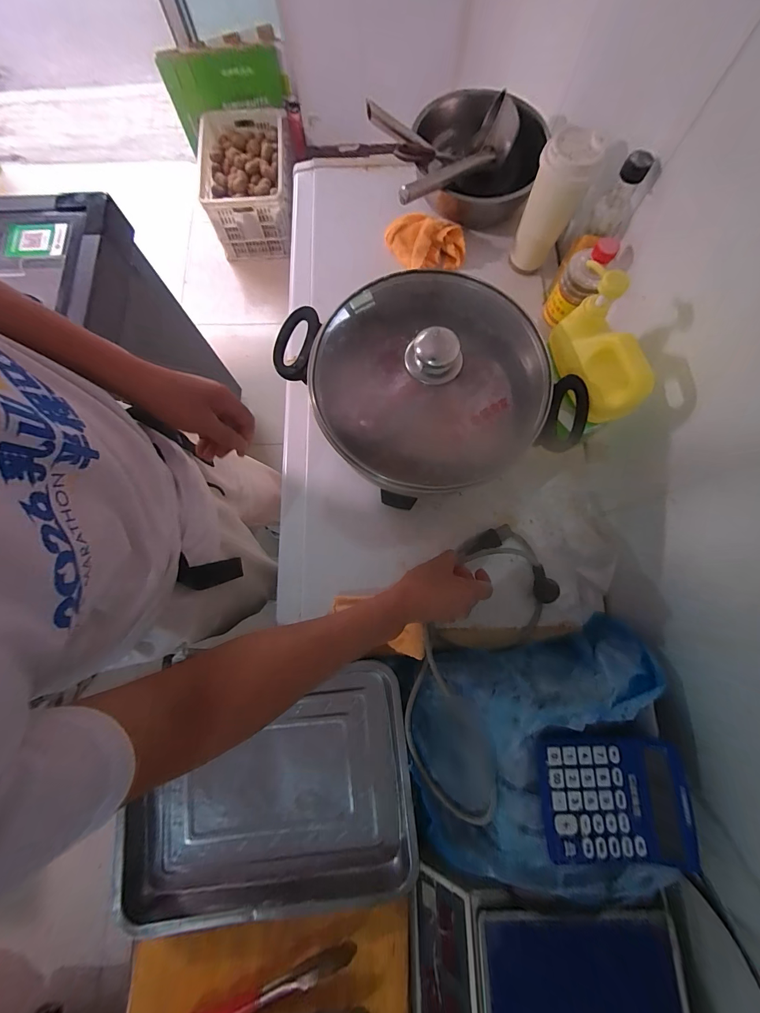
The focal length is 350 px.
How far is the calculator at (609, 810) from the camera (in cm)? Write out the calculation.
Opposite edges: (540, 799), (691, 800)
Physical size ~ 16.0 cm
Size in the image = sqrt((691 - 540)**2 + (800 - 799)**2) = 151 px
Distance = focal length * physical size / size in the image = 350 * 16.0 / 151 = 37.1 cm
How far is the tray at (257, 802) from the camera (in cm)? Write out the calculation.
Opposite edges: (120, 823), (410, 777)
Physical size ~ 40.9 cm
Size in the image = sqrt((410 - 120)**2 + (823 - 777)**2) = 294 px
Distance = focal length * physical size / size in the image = 350 * 40.9 / 294 = 48.7 cm
